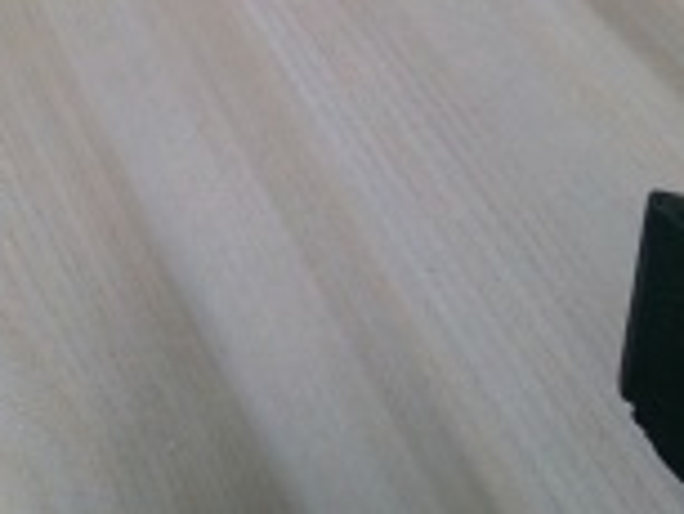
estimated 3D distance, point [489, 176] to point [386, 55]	2.9 cm
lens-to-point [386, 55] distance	17.1 cm
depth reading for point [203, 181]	15.9 cm
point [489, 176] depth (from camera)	16.1 cm
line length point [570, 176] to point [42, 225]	8.6 cm
